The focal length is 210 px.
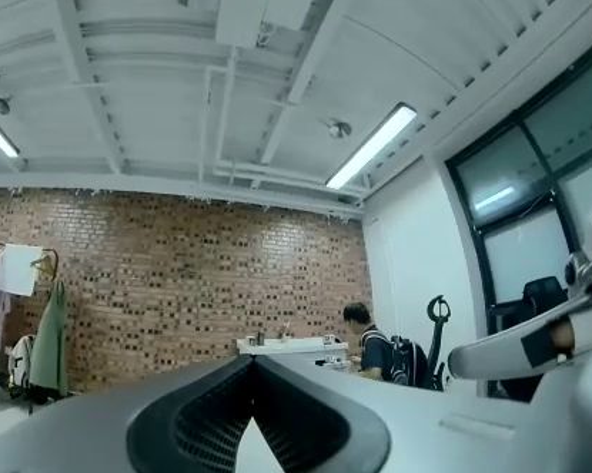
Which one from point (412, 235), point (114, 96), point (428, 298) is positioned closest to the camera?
point (114, 96)

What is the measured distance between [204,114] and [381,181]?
7.183 feet

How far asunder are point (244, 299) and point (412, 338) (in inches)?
74.57

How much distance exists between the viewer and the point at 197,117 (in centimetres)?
179.1

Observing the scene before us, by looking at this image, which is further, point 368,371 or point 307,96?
point 307,96

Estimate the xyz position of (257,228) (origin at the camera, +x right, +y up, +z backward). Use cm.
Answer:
(-44.7, 9.6, -249.7)

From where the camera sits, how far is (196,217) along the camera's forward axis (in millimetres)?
2231

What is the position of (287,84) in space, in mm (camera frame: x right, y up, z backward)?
(-24, 1270, -1627)

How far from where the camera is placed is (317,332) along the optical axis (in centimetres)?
234.2

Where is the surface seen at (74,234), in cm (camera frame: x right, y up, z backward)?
(-233.9, 7.7, -156.5)

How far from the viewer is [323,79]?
5.346ft

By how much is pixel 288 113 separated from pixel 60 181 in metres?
2.751

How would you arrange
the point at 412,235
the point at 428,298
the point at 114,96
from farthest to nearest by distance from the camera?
the point at 412,235 → the point at 428,298 → the point at 114,96

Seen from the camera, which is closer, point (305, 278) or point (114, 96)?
point (114, 96)

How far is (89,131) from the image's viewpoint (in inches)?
60.22

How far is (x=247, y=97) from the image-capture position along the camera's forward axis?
1473mm

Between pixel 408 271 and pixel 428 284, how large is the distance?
0.965 feet

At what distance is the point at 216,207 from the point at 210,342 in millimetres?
1510

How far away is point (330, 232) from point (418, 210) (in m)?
1.113

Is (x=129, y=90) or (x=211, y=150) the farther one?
(x=211, y=150)

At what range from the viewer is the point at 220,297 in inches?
80.19

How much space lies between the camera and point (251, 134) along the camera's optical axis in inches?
83.22

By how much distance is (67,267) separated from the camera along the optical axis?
56.14 inches
